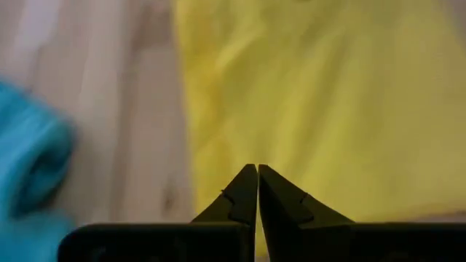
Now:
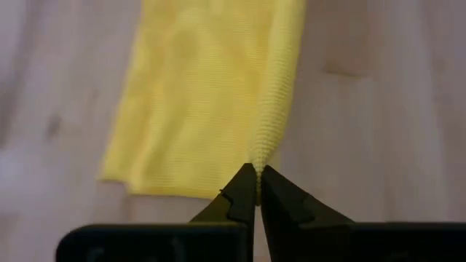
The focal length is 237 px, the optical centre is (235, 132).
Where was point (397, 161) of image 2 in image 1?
out of view
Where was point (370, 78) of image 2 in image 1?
out of view
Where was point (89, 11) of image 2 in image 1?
[186, 62]
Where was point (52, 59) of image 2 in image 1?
[156, 120]
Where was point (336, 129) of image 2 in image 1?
out of view
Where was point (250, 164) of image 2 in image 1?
on the gripper
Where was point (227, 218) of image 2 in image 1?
on the gripper
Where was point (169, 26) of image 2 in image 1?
[279, 67]
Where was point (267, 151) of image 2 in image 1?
moved
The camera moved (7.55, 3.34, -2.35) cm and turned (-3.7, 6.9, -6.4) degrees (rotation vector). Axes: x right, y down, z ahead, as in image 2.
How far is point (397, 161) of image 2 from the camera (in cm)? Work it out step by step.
In image 1: out of view, so can't triangulate
Depth by eye ≈ 17.7 cm
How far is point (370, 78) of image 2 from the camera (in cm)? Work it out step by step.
In image 1: out of view, so can't triangulate
Depth by eye ≈ 19.3 cm
